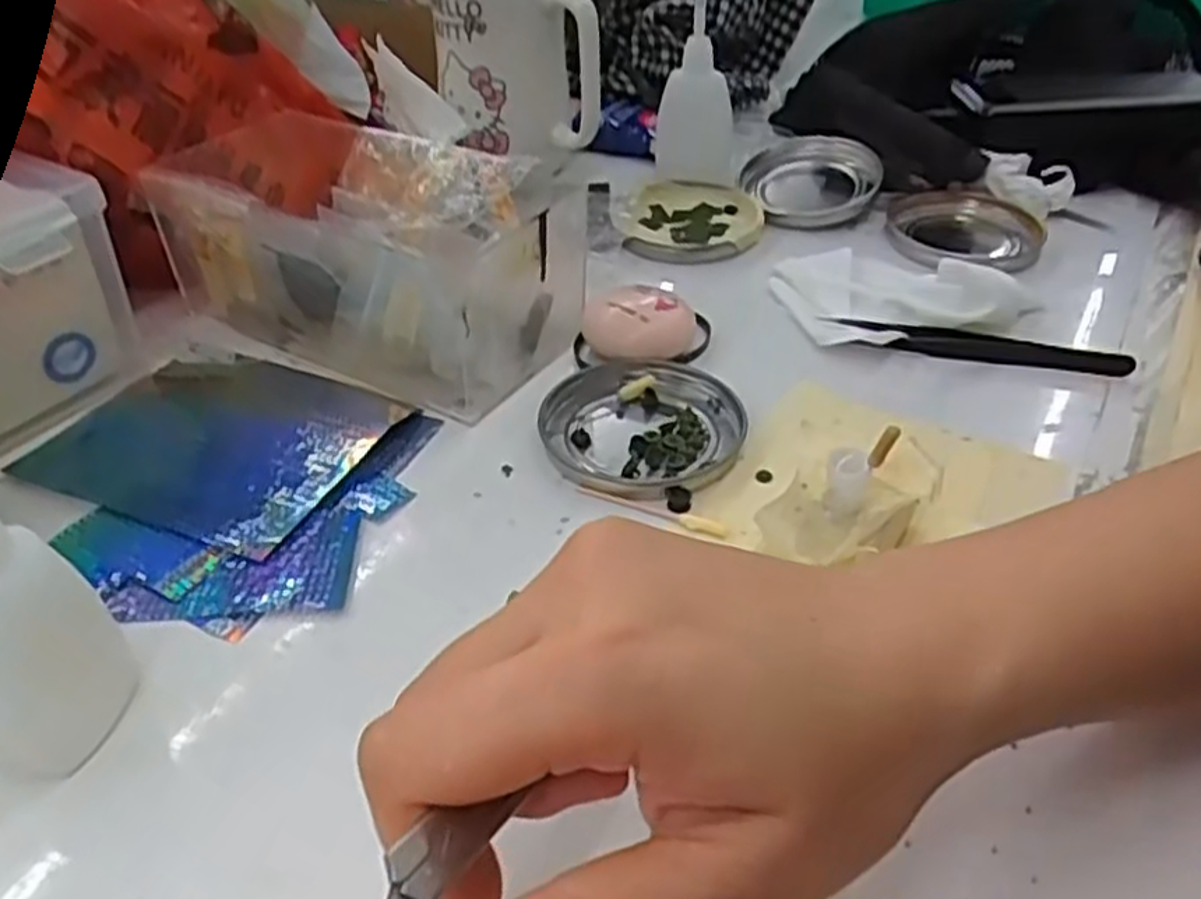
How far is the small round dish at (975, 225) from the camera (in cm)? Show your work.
Endpoints: (885, 223), (1046, 235)
Real span ≈ 8.5 cm
Span in the image = √((1046 - 885)² + (235 - 223)²) = 161 px
Focal length ≈ 970 px
Depth = focal length · real span / span in the image = 970 · 8.5 / 161 = 51.2 cm
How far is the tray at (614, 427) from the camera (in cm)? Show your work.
Endpoints: (537, 431), (747, 431)
Real span ≈ 8.3 cm
Span in the image = 747 - 537 = 210 px
Depth = focal length · real span / span in the image = 970 · 8.3 / 210 = 38.3 cm
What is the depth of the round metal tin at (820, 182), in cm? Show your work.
Endpoints: (738, 182), (882, 182)
Real span ≈ 8.2 cm
Span in the image = 882 - 738 = 144 px
Depth = focal length · real span / span in the image = 970 · 8.2 / 144 = 55.2 cm
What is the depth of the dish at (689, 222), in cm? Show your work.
Endpoints: (614, 220), (764, 220)
Real span ≈ 8.1 cm
Span in the image = 764 - 614 = 150 px
Depth = focal length · real span / span in the image = 970 · 8.1 / 150 = 52.4 cm
